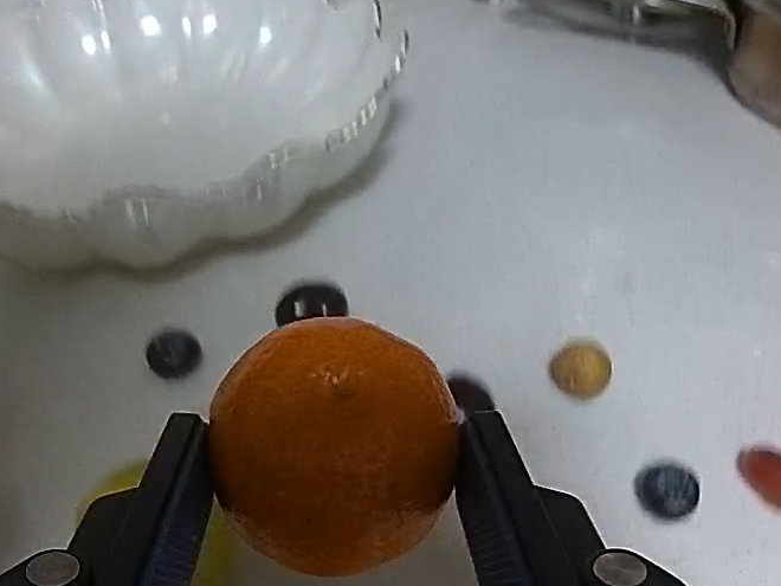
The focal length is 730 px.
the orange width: 4.2 cm
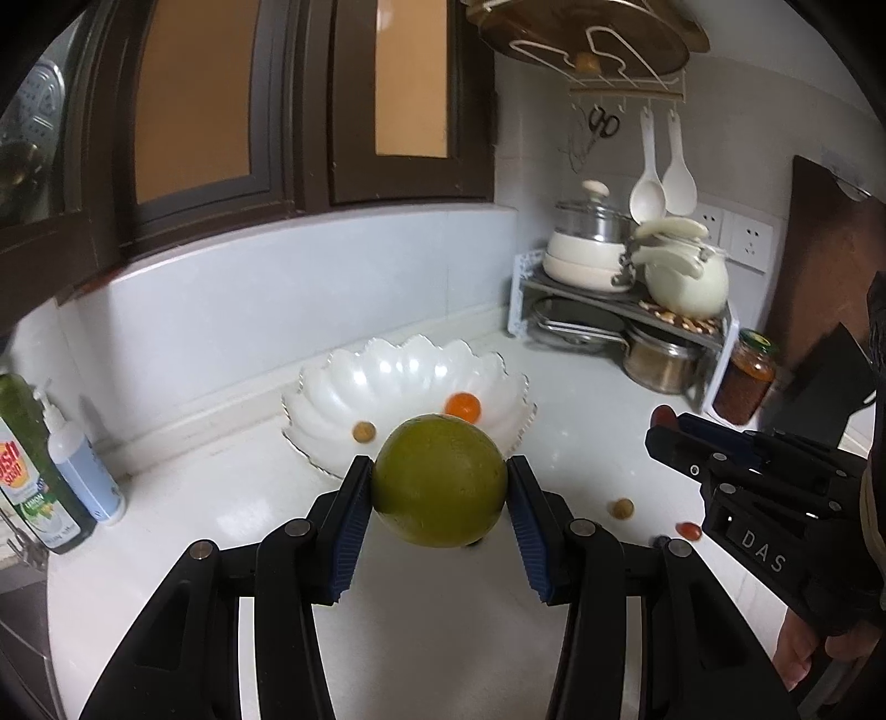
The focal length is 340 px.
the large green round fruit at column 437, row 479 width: 4.2 cm
